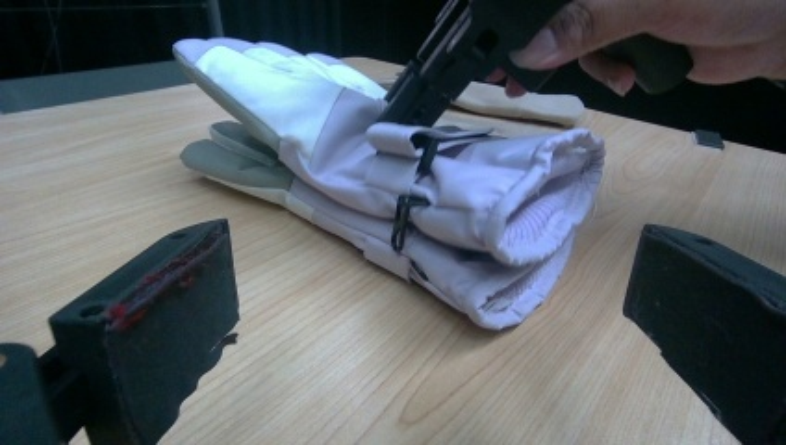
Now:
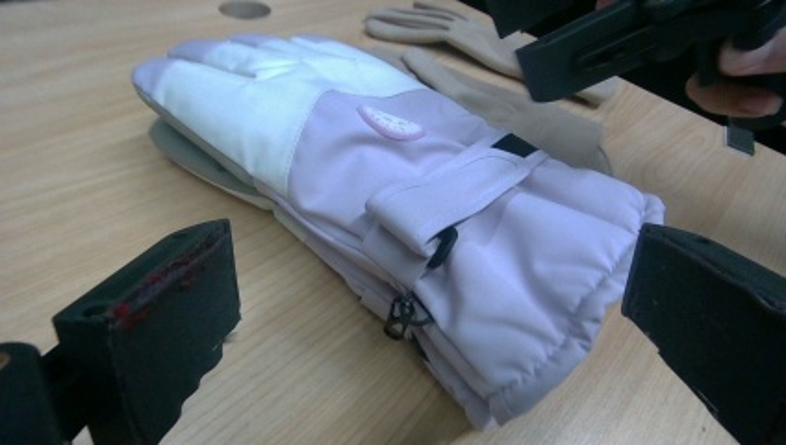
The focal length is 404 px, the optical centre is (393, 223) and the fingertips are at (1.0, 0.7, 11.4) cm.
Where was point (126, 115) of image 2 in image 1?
[155, 166]
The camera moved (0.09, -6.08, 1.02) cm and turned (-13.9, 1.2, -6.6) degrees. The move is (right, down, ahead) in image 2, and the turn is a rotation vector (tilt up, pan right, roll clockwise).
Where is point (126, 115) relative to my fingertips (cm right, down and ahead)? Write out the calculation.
Same point in image 1: (155, 166)
Lens distortion: small
Corrected for the turn = (155, 166) rotated by (13.9, -1.2, 6.6) degrees = (139, 28)
Parallax in y = 28 - 115 = -87 px
Pixels from centre = 28 - 223 = -195 px
Depth = (focal length × move down - pixels from centre × move ahead) / parallax = (404 × (-6.08) - (-195) × 1.02) / (-87) = (-2456.32 - (-198.9)) / (-87) = -2257.42 / (-87) = 25.9 cm
Right of the camera = (x - centre x) × depth / focal length = (126 - 393) × 25.9 / 404 = -17.1 cm
Down from the camera = (y - centre y) × depth / focal length = (115 - 223) × 25.9 / 404 = -6.9 cm
Offset = (right, down, depth) - fingertips = (-17.1, -6.9, 25.9) - (1.0, 0.7, 11.4) = (-18.1, -7.6, 14.5) cm
If I closed now, would that point be between the fingertips? no
